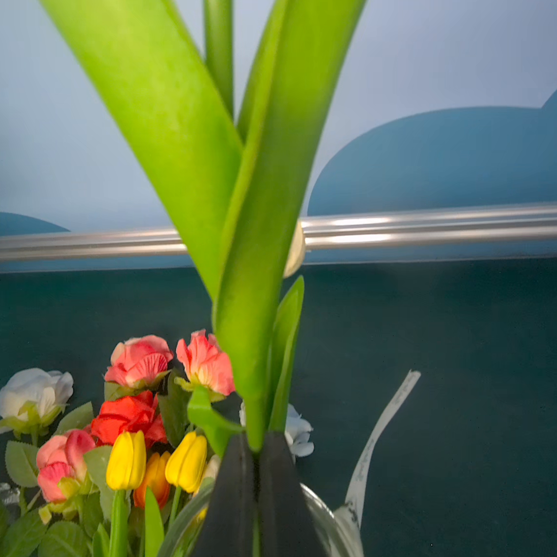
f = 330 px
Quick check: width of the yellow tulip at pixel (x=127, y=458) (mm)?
33 millimeters
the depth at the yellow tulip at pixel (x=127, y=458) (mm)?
300 millimeters
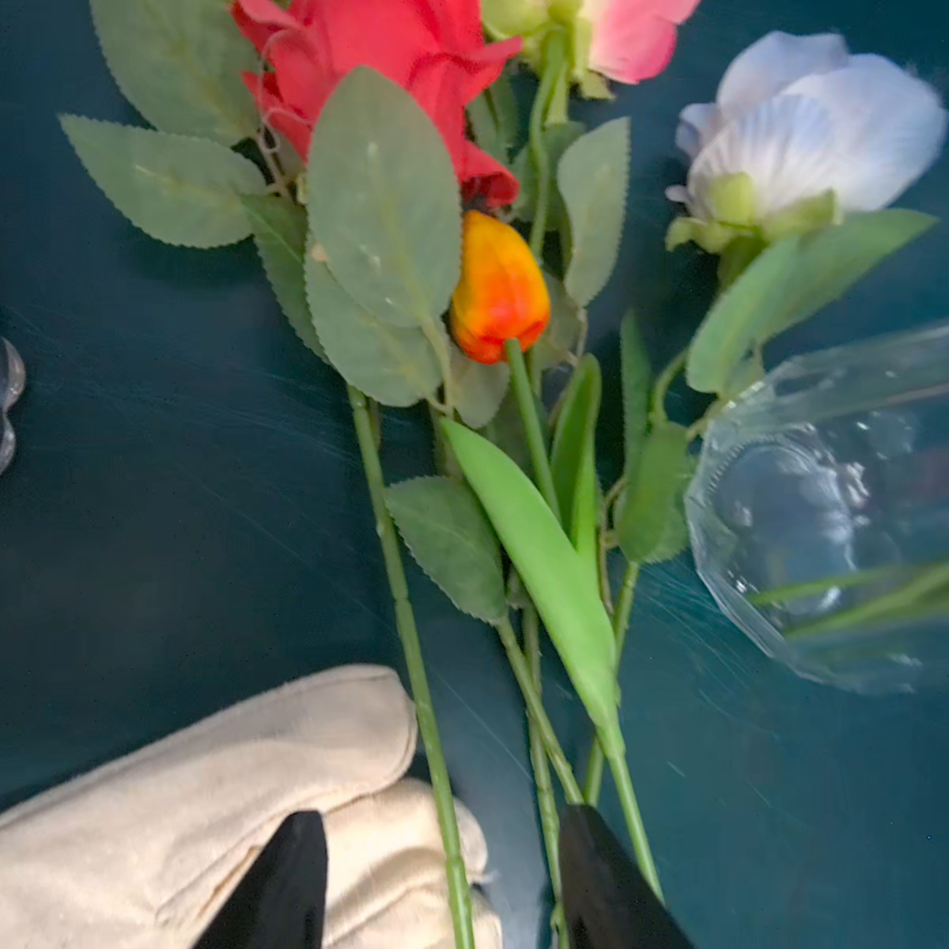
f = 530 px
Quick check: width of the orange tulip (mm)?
27 millimeters
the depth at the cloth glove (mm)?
138 millimeters
